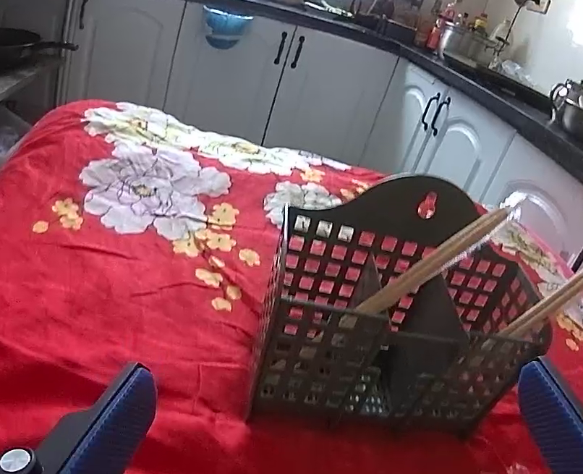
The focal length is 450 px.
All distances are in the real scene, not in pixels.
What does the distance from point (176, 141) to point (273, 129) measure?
3.850 feet

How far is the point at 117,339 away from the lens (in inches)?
11.38

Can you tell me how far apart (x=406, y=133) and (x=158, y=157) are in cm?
111.8

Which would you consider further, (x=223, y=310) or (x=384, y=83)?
(x=384, y=83)

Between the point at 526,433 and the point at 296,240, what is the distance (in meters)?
0.24

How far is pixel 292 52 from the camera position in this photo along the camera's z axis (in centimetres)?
152.5

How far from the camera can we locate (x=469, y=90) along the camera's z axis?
1.07m

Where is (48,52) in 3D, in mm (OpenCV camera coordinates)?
(-854, -635, 1286)

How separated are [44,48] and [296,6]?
0.99 metres

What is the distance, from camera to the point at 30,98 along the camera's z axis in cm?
143.7

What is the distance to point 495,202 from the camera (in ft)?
3.06

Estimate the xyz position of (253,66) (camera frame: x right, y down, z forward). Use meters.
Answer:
(-0.145, -0.616, 1.539)

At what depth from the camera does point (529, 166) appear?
836 mm

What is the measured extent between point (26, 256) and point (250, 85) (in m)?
1.38

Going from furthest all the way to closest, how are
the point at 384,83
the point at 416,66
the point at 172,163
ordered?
the point at 384,83
the point at 416,66
the point at 172,163

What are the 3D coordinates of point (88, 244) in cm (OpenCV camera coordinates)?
(-17.9, 0.5, 36.4)

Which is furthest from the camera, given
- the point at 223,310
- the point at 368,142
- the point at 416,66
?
the point at 368,142

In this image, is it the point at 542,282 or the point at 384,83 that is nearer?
the point at 542,282

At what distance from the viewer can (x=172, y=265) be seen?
0.37 m

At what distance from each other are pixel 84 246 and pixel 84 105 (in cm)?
29.6

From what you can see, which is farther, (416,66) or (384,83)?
(384,83)

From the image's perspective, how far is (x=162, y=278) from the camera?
35.6 cm

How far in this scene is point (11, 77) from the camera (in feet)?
3.58
